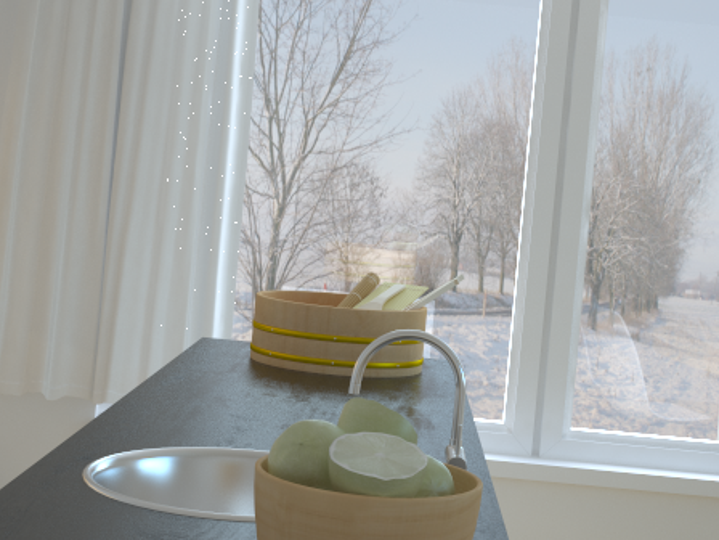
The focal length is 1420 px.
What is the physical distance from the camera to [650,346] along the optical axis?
447cm

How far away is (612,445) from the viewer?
4460mm

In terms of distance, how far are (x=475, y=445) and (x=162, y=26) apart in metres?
2.38

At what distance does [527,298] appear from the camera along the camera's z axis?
175 inches

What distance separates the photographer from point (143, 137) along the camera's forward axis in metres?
4.28

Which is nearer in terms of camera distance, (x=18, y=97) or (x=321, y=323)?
(x=321, y=323)

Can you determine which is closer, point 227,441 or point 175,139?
point 227,441

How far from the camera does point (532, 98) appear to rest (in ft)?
14.6

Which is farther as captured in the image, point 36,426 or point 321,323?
point 36,426

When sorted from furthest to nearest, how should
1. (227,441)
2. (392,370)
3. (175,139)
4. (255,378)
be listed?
(175,139)
(392,370)
(255,378)
(227,441)

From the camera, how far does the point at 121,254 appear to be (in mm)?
4289

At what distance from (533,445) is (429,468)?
3.30 m

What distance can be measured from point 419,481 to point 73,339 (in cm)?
326

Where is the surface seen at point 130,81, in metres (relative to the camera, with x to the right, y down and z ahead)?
(-0.69, -0.57, 4.28)

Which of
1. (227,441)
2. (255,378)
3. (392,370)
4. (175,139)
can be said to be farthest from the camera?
(175,139)

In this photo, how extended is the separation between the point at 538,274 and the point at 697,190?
1.87 ft

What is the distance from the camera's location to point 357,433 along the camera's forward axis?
1.27 meters

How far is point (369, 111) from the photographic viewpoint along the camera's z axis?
4.46 m

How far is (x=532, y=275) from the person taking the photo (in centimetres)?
444

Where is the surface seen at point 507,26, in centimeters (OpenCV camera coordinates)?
(47, -77, 443)

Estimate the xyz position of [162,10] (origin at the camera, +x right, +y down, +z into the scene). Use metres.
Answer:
(-0.60, -0.79, 4.27)

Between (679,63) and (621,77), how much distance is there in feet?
0.62

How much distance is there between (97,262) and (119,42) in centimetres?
67
